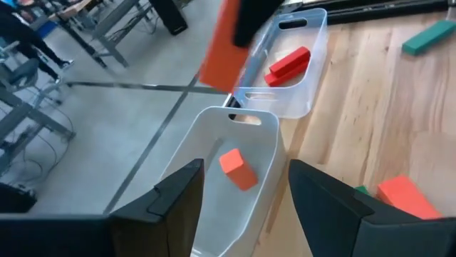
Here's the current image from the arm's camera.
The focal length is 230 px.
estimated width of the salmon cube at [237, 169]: 3.2 centimeters.
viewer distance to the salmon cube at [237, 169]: 30.4 centimeters.
